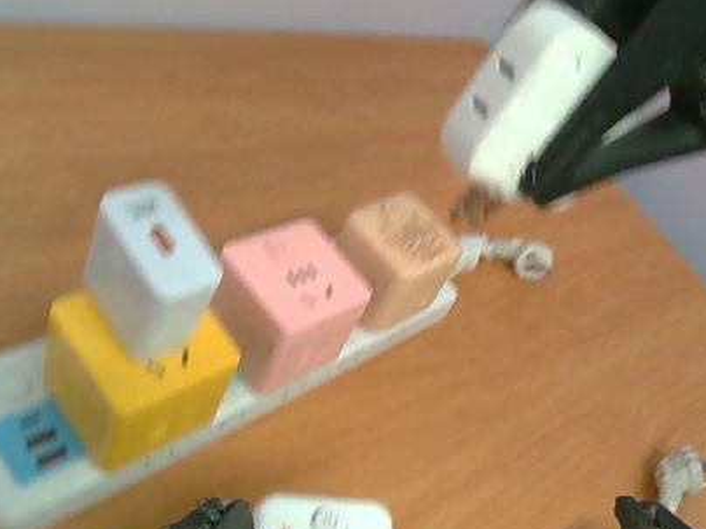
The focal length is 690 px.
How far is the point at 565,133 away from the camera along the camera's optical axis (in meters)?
0.205

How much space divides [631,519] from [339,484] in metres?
0.309

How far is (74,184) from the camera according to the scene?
0.460m

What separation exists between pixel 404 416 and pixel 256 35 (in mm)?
405

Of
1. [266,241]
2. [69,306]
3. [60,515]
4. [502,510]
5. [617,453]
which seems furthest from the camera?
[617,453]

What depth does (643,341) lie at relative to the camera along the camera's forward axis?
56.1cm

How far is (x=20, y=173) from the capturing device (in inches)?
17.78

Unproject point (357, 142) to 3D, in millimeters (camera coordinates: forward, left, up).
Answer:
(603, -5, 106)

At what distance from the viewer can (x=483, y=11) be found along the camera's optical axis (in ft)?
2.643

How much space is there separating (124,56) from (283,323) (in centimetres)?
34.0

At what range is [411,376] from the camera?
449 millimetres

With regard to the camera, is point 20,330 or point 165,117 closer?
point 20,330

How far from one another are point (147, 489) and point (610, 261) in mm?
456

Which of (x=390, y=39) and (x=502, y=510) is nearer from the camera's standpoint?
(x=502, y=510)

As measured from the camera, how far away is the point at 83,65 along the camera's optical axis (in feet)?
1.778

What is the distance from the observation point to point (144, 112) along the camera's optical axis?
0.531 metres

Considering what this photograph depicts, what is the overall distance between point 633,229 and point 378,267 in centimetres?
39.8

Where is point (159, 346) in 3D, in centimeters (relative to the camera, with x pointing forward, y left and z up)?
(28.4, 7.7, -3.3)

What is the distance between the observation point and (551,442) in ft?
1.479

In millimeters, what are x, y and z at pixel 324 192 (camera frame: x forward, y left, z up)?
(542, 21, 55)

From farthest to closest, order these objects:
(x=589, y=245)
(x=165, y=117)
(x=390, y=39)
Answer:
(x=390, y=39) > (x=589, y=245) > (x=165, y=117)

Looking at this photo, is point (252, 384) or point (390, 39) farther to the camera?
point (390, 39)

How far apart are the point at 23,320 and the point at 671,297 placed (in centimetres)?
53.2
